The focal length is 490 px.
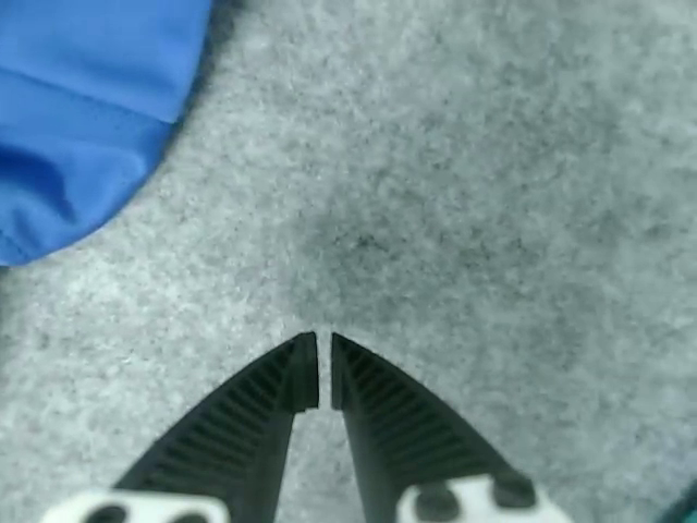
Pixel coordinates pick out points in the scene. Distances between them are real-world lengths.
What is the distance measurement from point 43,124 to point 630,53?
0.136m

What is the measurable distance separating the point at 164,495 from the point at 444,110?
10.2cm

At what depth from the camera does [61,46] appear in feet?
0.302

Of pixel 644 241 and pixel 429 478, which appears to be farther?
pixel 644 241

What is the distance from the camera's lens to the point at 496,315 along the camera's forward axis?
13.8 centimetres

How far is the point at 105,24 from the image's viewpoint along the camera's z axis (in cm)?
9.3

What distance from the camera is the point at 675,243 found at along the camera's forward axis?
0.449 feet

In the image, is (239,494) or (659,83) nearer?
(239,494)

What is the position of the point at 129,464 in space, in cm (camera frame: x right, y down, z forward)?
(-6.3, 5.8, 14.2)

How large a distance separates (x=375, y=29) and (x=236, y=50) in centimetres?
3.3

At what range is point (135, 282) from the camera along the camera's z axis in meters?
0.129

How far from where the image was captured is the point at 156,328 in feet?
0.435

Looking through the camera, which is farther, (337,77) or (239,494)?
(337,77)

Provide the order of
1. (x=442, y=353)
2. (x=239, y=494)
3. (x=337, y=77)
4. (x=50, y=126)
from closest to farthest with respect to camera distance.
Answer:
(x=239, y=494)
(x=50, y=126)
(x=337, y=77)
(x=442, y=353)

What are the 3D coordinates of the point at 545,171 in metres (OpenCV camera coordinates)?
(0.052, -0.024, 0.129)

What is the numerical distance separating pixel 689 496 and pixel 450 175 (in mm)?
134

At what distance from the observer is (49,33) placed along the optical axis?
9.0 centimetres

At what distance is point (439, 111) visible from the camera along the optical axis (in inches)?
4.86

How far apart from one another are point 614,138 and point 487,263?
4.5 centimetres

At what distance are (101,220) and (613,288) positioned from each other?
137 mm

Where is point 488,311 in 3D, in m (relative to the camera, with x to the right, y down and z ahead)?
(0.040, 0.013, 0.138)

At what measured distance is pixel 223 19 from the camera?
0.378ft

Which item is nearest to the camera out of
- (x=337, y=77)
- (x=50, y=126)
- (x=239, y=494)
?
(x=239, y=494)
